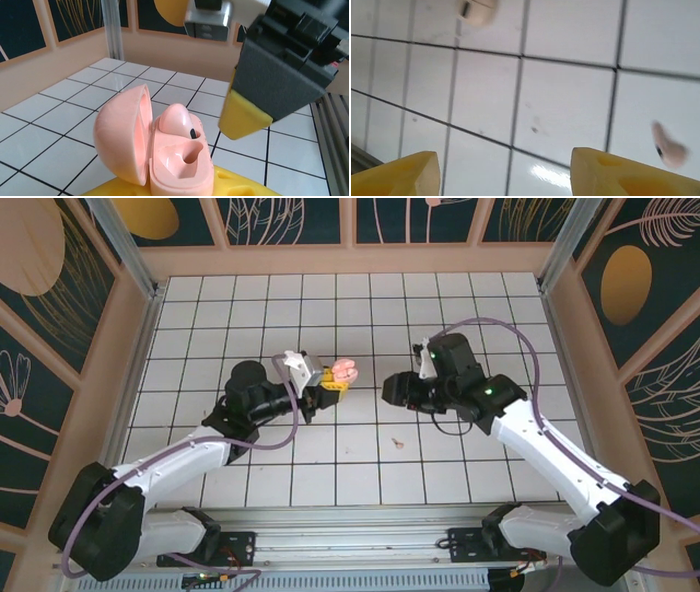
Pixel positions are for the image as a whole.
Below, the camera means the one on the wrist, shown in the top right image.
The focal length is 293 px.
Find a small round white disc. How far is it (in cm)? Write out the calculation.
Location: (477, 2)
Edge pixels: (458, 1), (497, 5)
Span in pixels = √((497 - 458)² + (5 - 1)²) = 39 px
True span ≈ 4.7 cm
Distance = focal length × true span / span in pixels = 293 × 4.7 / 39 = 35.3 cm
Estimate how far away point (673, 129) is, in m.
0.227
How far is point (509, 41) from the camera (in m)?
0.325
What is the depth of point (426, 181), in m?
0.080
